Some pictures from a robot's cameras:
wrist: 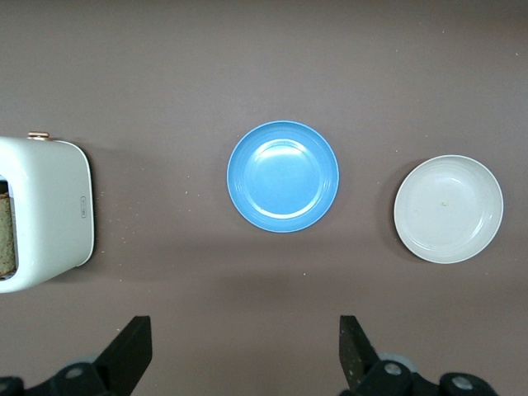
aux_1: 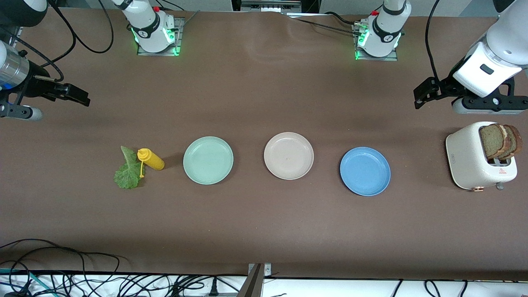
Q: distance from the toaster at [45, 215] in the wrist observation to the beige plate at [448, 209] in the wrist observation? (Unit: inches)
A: About 26.5 inches apart.
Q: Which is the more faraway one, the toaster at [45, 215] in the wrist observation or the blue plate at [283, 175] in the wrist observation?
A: Probably the blue plate.
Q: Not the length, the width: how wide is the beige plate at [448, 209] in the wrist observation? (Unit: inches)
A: Probably around 7.8 inches.
